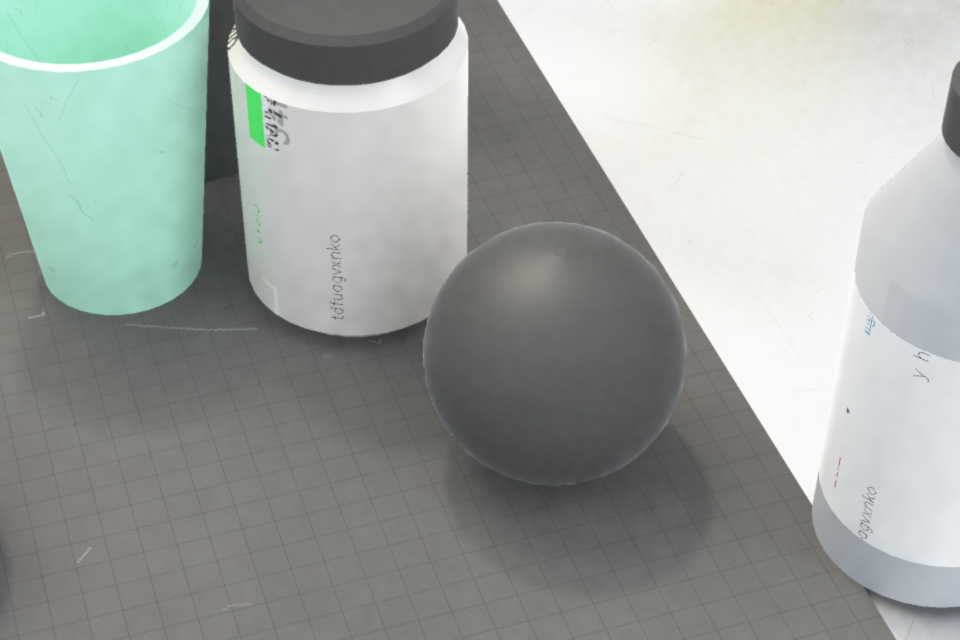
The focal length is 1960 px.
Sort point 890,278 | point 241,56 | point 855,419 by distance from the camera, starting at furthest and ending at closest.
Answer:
point 241,56 > point 855,419 > point 890,278

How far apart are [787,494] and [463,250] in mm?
115

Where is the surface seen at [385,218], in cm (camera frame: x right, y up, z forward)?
(-2.5, 2.7, 51.5)

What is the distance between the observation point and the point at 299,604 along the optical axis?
0.477 metres

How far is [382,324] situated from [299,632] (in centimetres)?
10.3

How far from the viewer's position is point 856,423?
18.01 inches

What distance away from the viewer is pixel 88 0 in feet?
1.787

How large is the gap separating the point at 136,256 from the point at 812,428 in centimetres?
19.1

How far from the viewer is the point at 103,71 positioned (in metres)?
0.490

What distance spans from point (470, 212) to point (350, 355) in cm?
7.2

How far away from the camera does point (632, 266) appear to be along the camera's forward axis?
47.8cm

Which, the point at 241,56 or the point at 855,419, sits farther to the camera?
the point at 241,56

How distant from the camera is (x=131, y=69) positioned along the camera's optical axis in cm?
49.3

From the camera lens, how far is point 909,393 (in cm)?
43.8

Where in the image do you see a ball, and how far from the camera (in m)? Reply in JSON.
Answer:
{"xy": [554, 353], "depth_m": 0.462}

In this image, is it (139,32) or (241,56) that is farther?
(139,32)

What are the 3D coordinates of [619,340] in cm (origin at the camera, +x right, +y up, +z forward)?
(3.3, -0.5, 46.6)

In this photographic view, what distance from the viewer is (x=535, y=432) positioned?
0.468m
